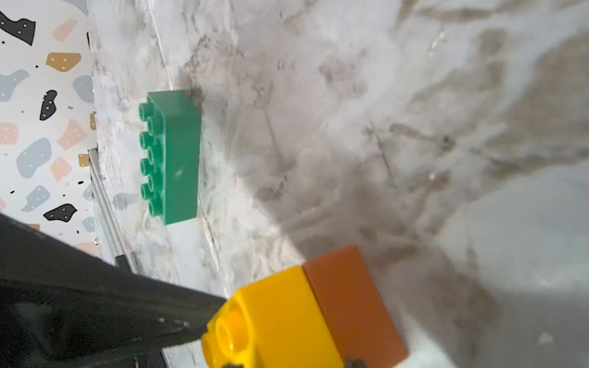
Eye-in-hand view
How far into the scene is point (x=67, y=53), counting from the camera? Looks like 21.1 inches.
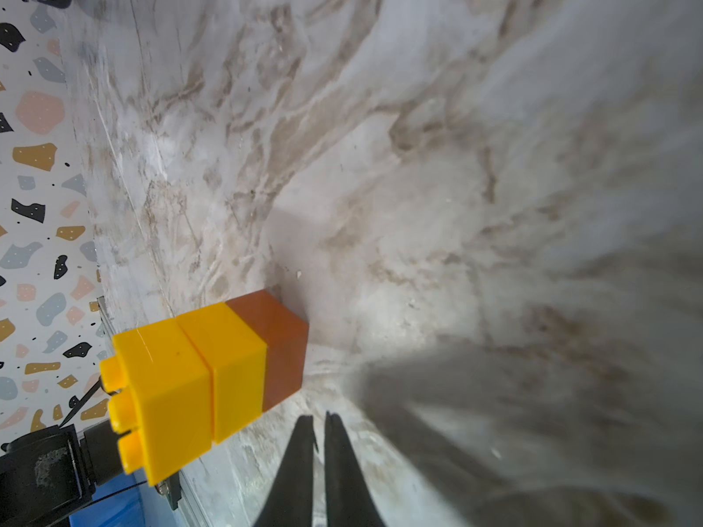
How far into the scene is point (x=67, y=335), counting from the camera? Looks like 20.4 inches.
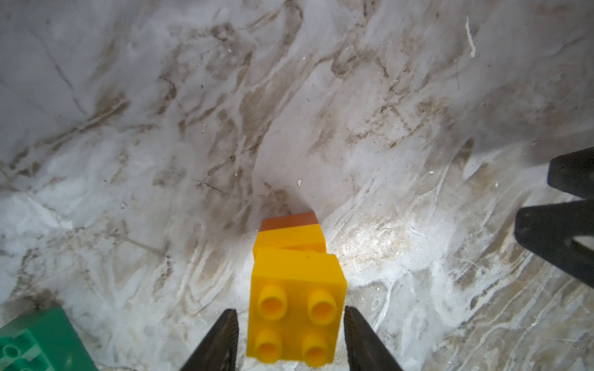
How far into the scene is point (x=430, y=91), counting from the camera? Looks like 4.8 inches.
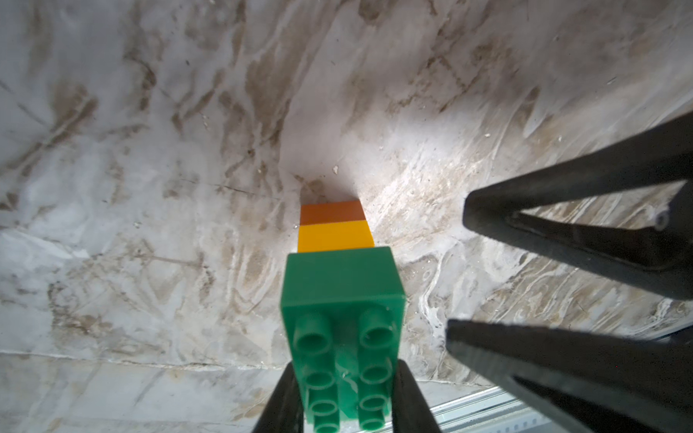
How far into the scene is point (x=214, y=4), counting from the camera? Looks like 3.7 inches.
